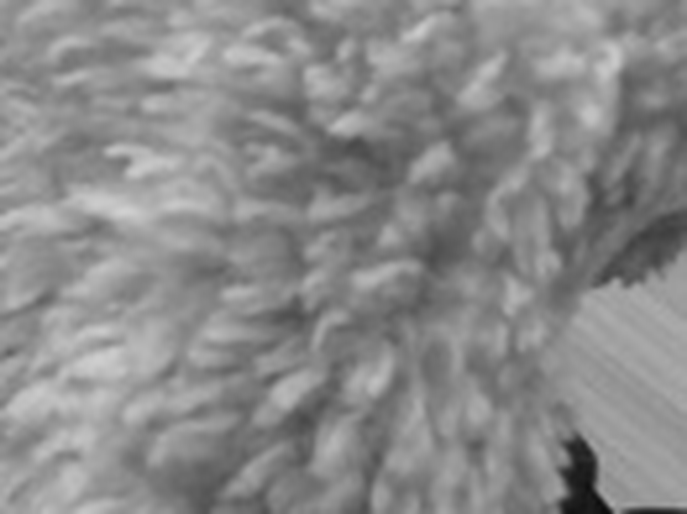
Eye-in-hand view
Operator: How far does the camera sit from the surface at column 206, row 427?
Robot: 2.7 inches
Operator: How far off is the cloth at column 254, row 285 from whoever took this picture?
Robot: 2.7 inches
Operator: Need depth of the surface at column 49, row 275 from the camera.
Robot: 2.8 inches
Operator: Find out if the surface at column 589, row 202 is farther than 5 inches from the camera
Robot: Nope
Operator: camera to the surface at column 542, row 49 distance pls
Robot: 2.9 inches
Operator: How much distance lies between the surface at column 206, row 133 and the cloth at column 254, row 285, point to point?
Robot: 0.4 inches
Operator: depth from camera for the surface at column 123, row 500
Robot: 2.6 inches
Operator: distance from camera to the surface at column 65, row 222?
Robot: 2.8 inches
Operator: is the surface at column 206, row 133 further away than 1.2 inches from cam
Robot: Yep
